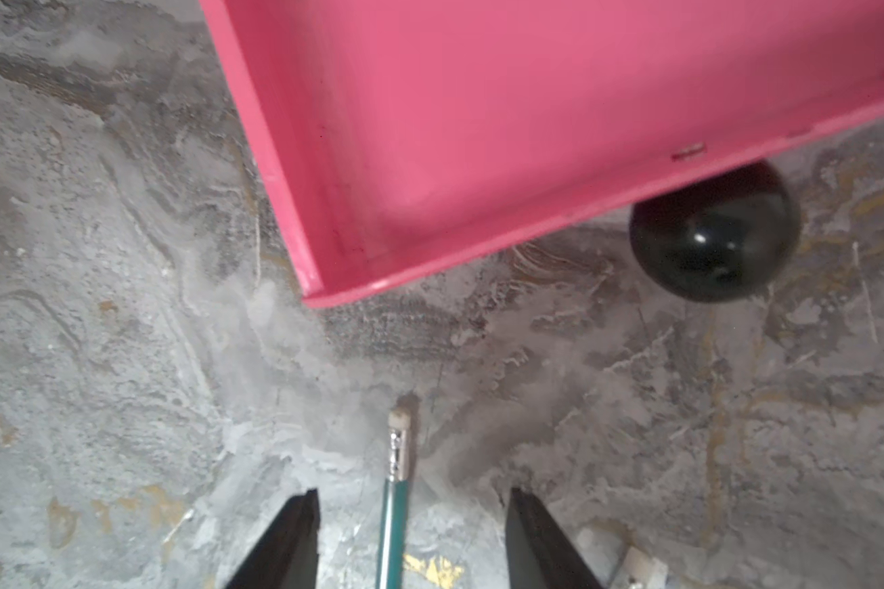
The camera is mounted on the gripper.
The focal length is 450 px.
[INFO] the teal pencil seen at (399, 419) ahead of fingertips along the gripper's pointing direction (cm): 4.5
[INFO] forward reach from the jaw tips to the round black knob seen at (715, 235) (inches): 0.8
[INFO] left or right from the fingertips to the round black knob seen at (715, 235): right
